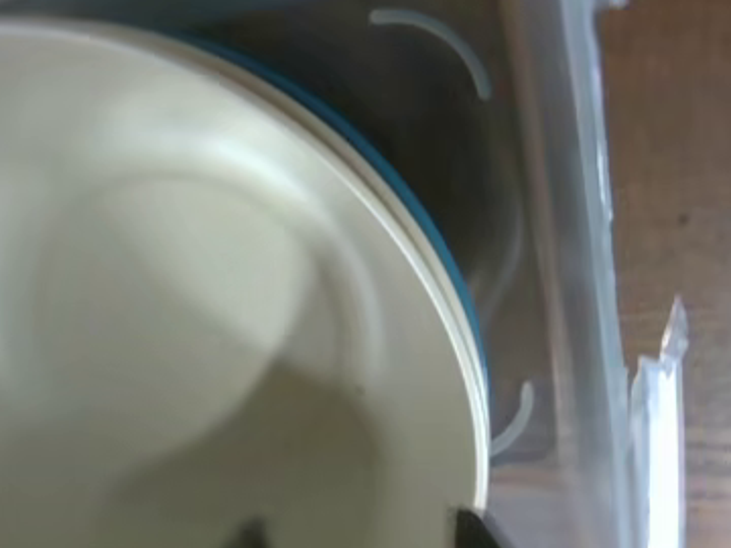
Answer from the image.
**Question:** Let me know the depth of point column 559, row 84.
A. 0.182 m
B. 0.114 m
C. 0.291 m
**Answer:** A

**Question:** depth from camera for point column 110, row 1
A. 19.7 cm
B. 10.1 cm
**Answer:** A

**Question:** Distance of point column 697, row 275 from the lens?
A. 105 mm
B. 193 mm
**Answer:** B

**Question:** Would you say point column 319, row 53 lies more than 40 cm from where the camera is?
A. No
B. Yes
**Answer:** A

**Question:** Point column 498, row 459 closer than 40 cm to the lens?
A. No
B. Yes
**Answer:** B

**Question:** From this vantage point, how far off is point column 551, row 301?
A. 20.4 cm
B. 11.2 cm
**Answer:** A

